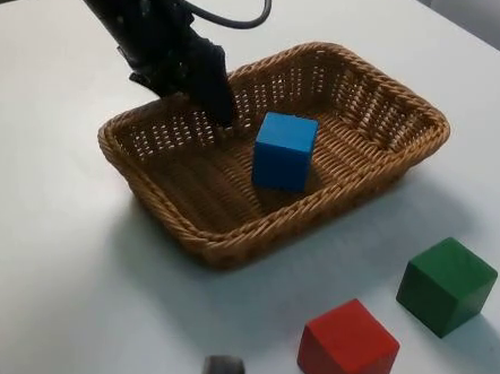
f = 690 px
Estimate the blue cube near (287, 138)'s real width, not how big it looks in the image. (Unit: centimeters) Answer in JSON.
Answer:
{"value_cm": 5.1}
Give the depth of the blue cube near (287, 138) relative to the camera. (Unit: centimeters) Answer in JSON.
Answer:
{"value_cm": 62.7}
